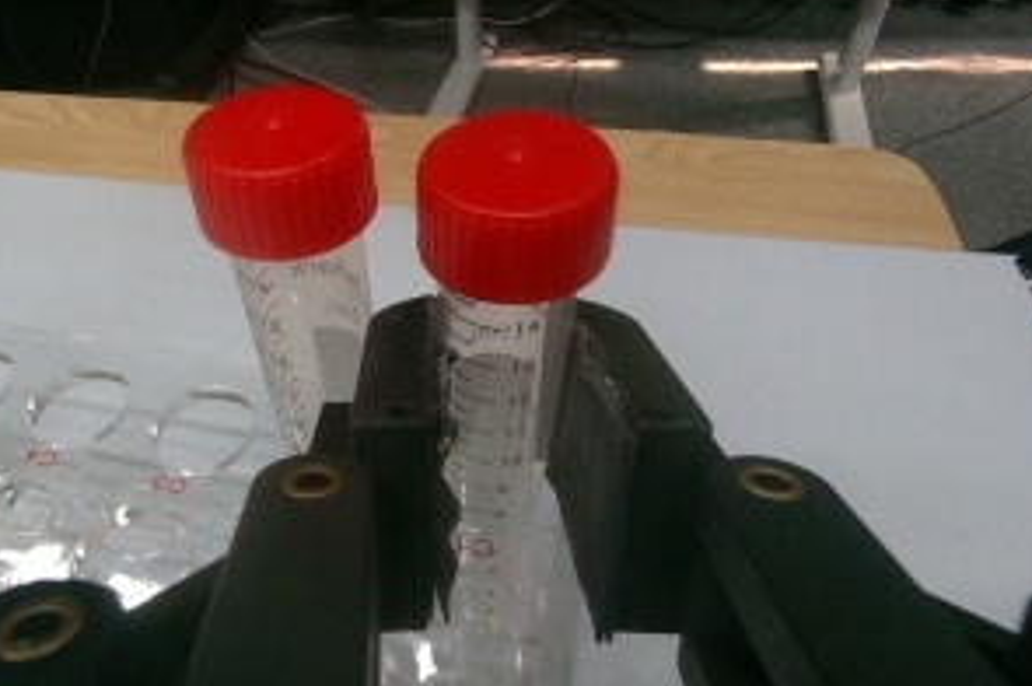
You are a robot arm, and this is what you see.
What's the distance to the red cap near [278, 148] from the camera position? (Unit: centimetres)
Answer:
8.0
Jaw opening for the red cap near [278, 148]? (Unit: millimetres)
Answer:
20
